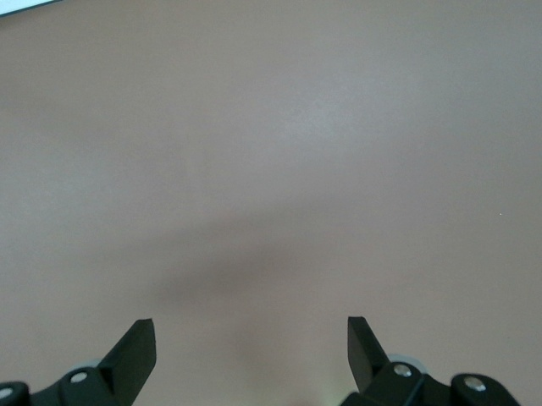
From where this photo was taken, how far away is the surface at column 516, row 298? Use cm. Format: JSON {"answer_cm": 64.7}
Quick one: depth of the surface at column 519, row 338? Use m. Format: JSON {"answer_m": 0.659}
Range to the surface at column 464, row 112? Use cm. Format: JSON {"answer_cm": 60.3}
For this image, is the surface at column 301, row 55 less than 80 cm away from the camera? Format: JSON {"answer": true}
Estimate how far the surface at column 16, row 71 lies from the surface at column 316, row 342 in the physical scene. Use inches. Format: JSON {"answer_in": 31.7}
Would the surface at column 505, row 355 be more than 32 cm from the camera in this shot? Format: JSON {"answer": true}
